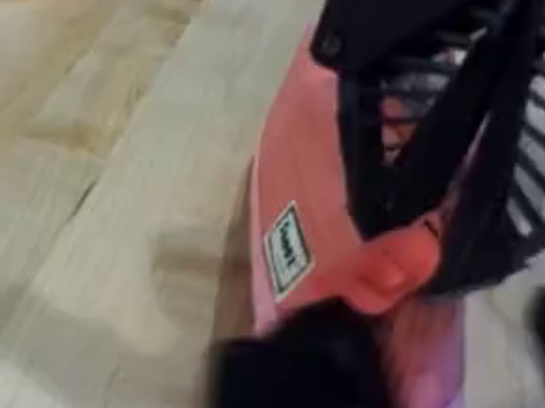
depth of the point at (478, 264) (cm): 16.8
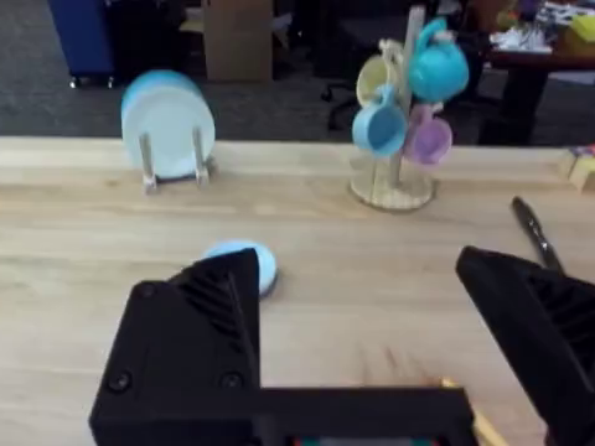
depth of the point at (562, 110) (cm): 275.1
